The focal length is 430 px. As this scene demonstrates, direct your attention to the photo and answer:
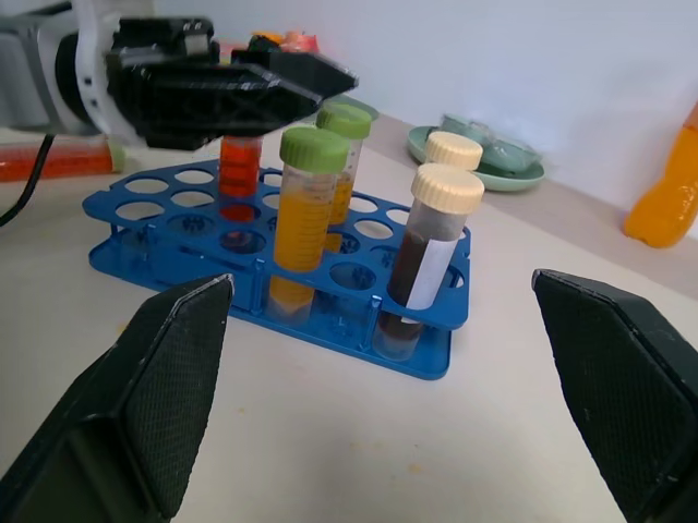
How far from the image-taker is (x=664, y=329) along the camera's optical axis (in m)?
0.07

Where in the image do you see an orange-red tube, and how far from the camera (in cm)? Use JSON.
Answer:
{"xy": [239, 165], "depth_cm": 29.7}

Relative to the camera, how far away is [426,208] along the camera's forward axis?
0.693 ft

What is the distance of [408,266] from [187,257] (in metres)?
0.13

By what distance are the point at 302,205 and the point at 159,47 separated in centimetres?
10.2

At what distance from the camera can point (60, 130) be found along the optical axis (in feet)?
0.74

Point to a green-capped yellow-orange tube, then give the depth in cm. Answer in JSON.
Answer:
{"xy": [309, 202], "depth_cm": 22.7}

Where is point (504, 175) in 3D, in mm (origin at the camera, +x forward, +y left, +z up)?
(578, -217, 117)

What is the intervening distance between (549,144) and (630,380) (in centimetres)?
65.6

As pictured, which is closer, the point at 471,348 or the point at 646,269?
the point at 471,348

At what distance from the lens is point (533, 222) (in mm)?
499

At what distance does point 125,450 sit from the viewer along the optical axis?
0.196 feet

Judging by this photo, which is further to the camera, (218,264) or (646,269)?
(646,269)

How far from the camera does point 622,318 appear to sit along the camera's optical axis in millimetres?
73

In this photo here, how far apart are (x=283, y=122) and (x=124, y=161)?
268mm

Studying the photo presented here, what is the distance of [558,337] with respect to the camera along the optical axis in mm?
90

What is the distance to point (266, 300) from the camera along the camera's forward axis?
10.44 inches

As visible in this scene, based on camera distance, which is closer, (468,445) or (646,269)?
(468,445)

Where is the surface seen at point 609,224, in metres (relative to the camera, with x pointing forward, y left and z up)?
(0.537, -0.334, 0.048)
